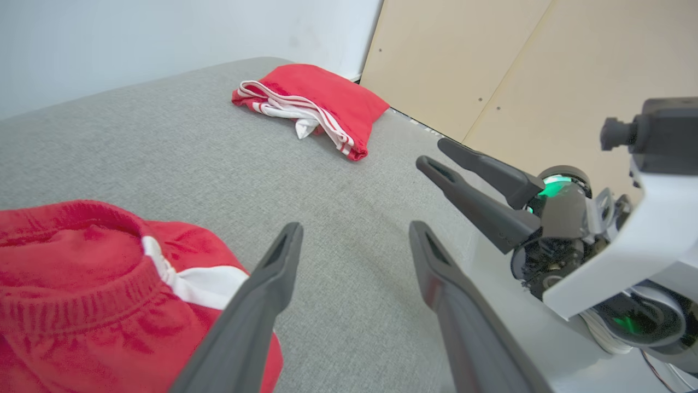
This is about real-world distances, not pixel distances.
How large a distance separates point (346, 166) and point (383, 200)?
2.35 inches

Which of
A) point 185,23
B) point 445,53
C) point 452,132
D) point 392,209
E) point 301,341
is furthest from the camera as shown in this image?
point 452,132

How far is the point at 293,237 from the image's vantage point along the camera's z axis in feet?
0.31

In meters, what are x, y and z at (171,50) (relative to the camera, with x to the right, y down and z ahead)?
(-0.352, -0.289, 0.511)

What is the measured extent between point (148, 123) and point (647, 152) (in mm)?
388

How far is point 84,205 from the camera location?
0.426 ft

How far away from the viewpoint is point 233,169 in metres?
0.25

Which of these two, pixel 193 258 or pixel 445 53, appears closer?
pixel 193 258

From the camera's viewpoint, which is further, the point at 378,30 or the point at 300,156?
the point at 378,30

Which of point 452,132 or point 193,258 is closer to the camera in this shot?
point 193,258

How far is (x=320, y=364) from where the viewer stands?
0.17 meters

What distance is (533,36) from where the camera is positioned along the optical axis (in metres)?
0.95

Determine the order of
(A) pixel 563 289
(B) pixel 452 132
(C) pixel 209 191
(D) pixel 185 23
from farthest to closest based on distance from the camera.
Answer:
1. (B) pixel 452 132
2. (D) pixel 185 23
3. (C) pixel 209 191
4. (A) pixel 563 289

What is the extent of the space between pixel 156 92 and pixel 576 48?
1275 millimetres

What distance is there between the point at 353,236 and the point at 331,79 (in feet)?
0.89

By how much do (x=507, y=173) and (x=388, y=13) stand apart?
1214 millimetres

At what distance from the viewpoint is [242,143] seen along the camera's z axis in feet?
0.94

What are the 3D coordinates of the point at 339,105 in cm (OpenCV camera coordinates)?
(-1.2, -11.8, 34.7)

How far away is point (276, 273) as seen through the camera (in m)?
0.08

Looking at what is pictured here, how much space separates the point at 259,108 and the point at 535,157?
1305mm

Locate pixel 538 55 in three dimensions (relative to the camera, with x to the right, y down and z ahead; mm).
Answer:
(720, -536, 974)

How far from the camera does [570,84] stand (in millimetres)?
979

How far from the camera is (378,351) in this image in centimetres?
19.0
